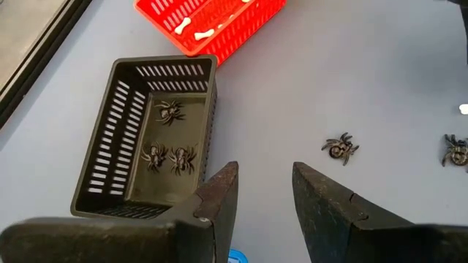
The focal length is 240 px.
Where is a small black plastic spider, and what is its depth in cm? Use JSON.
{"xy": [455, 146], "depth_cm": 20.3}
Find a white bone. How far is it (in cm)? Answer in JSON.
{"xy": [186, 22], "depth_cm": 30.5}
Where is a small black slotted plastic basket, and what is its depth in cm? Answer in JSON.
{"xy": [122, 190], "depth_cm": 24.6}
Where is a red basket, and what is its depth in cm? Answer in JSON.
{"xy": [241, 17], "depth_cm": 23.5}
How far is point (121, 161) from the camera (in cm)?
24.7
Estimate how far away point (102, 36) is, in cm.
34.2
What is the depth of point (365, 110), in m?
0.230
